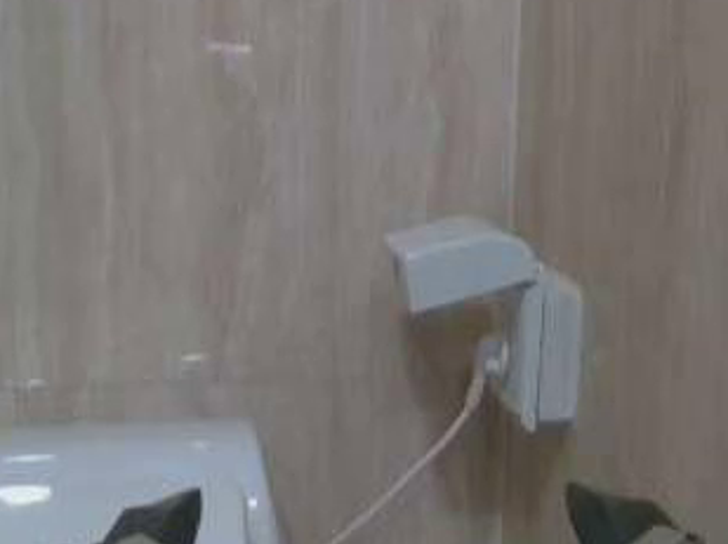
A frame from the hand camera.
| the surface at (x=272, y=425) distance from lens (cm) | 73.5 |
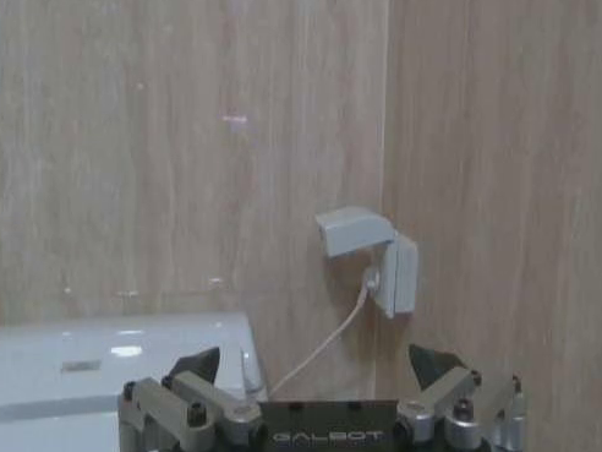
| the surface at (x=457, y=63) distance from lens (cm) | 55.4 |
